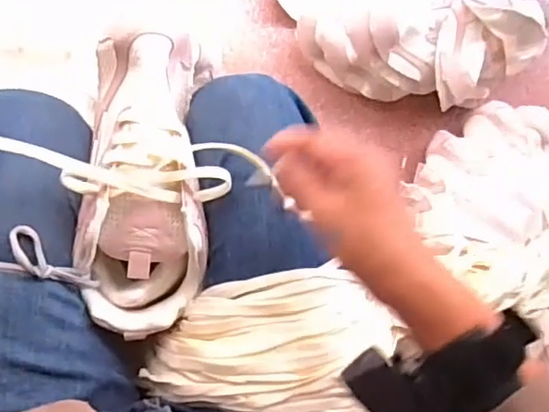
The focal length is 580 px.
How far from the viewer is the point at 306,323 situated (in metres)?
0.413

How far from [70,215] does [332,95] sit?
1.917ft

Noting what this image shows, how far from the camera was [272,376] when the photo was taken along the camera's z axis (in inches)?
15.78

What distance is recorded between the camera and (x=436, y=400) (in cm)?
30.1

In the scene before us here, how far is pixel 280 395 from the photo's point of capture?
40.0 cm

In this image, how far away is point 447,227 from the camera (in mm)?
773

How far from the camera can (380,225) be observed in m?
0.308

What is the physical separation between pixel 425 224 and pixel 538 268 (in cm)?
15.1

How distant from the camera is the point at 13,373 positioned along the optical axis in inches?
14.94

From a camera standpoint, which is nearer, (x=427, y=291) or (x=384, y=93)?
(x=427, y=291)

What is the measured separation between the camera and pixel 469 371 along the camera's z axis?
11.41 inches

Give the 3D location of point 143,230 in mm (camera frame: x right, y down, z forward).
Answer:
(-95, 18, 420)

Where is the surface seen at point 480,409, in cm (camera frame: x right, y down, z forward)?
(10.1, 10.0, 28.8)

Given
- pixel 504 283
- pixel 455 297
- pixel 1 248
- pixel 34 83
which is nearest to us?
pixel 455 297

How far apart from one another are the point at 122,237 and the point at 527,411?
0.917 feet

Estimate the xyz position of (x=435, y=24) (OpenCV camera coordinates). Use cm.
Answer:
(23.1, -26.0, 82.9)

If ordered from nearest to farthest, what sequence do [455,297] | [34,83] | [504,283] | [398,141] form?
1. [455,297]
2. [504,283]
3. [34,83]
4. [398,141]

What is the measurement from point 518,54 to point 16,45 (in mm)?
735

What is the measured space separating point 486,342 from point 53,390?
279mm

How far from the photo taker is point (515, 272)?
713 millimetres

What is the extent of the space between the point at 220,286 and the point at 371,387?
156mm

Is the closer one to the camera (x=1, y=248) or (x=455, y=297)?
(x=455, y=297)

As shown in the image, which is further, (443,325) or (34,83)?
(34,83)
